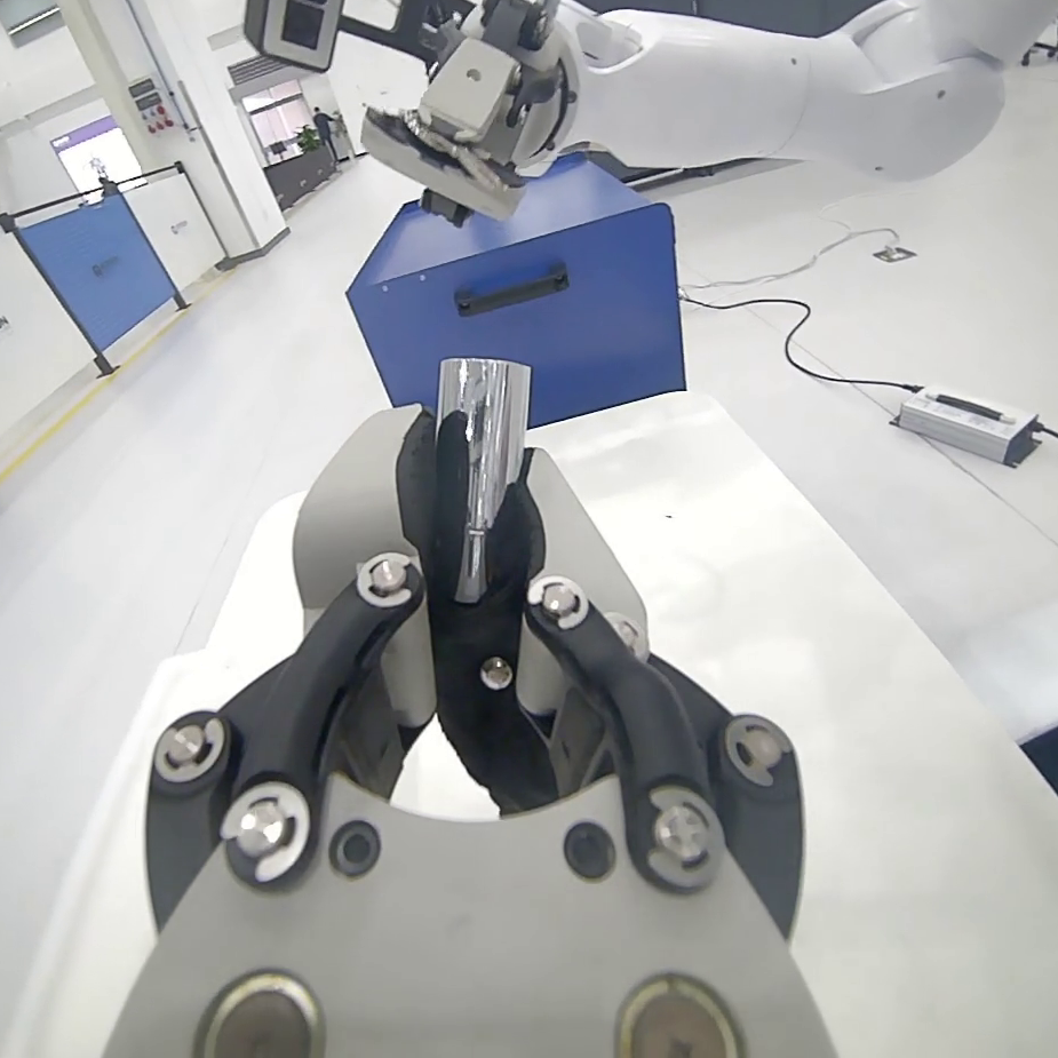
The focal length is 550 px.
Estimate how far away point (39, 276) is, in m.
3.47
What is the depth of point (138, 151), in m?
4.85
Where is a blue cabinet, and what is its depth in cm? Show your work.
Position in the image: (519, 305)
Edge pixels: (366, 343), (674, 260)
Span in the image = √((674 - 366)² + (343 - 260)²) = 319 px
Physical span ≈ 39.9 cm
Distance = focal length · physical span / span in the image = 550 · 39.9 / 319 = 68.8 cm
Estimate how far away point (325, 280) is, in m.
4.28
